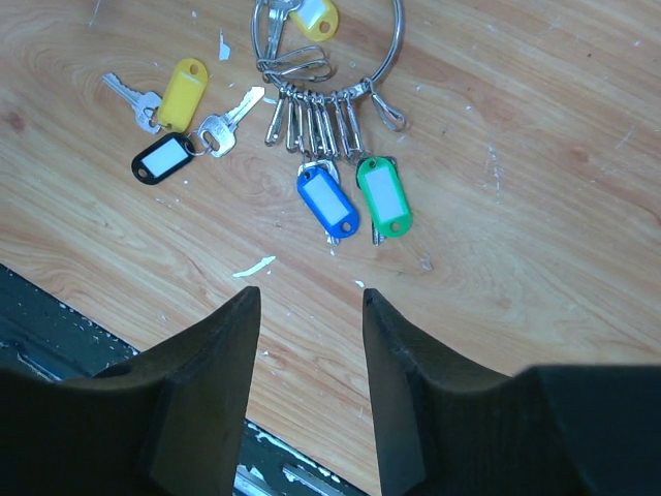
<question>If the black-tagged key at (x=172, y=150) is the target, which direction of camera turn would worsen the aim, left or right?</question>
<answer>right</answer>
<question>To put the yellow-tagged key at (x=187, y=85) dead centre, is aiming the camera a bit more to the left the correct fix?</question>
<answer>yes</answer>
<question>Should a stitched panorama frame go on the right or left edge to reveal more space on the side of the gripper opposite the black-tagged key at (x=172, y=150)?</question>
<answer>right</answer>
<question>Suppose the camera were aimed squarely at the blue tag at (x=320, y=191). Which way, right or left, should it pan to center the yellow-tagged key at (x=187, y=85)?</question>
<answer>left</answer>
